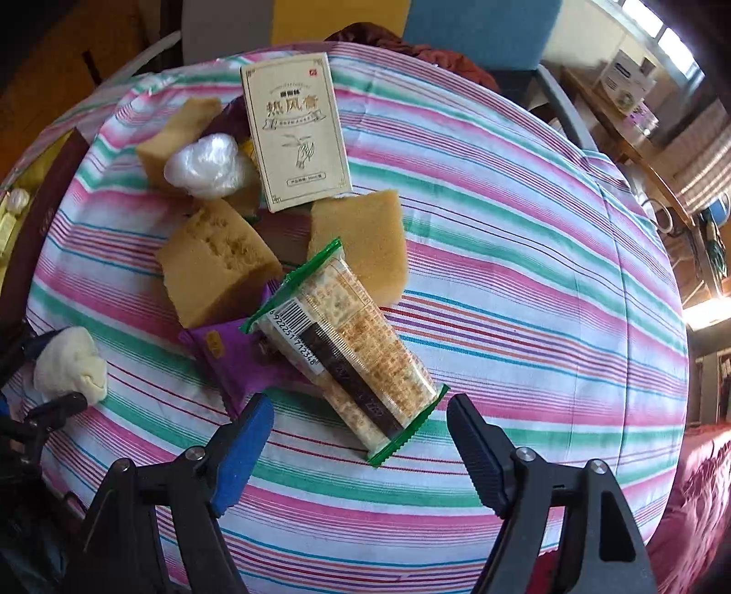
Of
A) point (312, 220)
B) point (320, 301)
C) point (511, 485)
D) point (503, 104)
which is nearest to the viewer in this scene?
point (511, 485)

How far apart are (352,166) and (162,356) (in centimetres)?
19.6

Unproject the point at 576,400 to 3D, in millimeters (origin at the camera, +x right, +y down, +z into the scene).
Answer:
(172, 65, 167)

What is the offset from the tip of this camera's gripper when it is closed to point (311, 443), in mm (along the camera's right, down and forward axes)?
(-28, 33, 14)

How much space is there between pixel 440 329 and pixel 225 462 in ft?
0.46

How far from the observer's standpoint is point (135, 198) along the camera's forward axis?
172 mm

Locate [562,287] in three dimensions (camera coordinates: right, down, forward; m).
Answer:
(0.173, -0.027, 0.193)

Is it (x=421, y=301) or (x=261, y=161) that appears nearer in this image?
(x=261, y=161)

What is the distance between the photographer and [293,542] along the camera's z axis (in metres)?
0.12

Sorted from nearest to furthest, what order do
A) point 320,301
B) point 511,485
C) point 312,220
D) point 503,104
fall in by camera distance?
point 511,485
point 320,301
point 312,220
point 503,104

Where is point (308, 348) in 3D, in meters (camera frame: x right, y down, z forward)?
(-0.021, 0.012, 0.116)

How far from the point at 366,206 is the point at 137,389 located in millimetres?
186

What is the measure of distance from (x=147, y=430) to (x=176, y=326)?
0.07 metres

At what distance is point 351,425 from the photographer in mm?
124

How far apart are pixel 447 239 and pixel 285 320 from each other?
134 millimetres

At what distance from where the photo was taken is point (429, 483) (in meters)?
0.14

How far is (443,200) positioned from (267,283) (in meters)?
0.15

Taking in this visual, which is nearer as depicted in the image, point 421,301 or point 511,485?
point 511,485

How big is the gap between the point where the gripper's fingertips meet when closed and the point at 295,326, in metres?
0.05

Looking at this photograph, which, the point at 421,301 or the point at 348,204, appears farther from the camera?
the point at 421,301

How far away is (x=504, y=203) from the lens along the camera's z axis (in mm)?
209

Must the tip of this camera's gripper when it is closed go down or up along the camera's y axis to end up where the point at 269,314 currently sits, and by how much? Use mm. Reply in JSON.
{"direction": "up", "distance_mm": 38}

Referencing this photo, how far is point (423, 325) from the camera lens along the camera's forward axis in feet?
0.56

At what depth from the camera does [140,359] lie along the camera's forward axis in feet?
0.47

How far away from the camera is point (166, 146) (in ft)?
0.45

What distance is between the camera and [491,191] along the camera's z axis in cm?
21.1

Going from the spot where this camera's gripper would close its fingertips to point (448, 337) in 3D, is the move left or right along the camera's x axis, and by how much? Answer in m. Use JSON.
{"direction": "right", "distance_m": 0.055}
